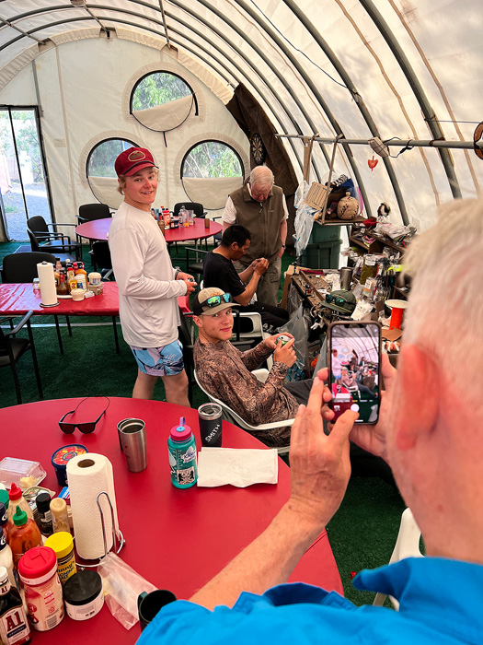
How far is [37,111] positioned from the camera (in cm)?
1003

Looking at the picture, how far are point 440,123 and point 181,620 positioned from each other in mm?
3755

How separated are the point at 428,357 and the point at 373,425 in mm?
717

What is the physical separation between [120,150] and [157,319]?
9061mm

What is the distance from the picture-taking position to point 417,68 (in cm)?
335

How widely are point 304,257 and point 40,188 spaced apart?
748 cm

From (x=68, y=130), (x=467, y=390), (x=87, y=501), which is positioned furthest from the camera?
(x=68, y=130)

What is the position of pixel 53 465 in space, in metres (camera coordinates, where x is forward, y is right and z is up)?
(1.74, -0.75, -0.57)

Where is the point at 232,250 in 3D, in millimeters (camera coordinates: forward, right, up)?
(3996, -85, 665)

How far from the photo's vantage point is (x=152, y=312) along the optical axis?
3.07 m

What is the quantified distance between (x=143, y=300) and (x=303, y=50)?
392 cm

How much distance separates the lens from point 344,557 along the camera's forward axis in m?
2.57

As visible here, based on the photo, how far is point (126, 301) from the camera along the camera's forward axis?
10.1ft

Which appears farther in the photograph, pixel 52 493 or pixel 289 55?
pixel 289 55

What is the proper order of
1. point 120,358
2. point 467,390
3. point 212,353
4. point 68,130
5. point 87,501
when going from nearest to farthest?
point 467,390 < point 87,501 < point 212,353 < point 120,358 < point 68,130

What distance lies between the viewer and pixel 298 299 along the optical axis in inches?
200

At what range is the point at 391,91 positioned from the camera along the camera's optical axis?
12.7 ft

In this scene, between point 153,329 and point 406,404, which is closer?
point 406,404

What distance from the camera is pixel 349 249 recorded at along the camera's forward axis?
4.98 meters

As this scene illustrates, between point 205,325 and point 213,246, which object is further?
point 213,246

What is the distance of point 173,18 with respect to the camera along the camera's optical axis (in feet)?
26.5

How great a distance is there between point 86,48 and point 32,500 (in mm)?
11092

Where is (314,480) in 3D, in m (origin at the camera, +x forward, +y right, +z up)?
(1.05, 0.18, -0.38)
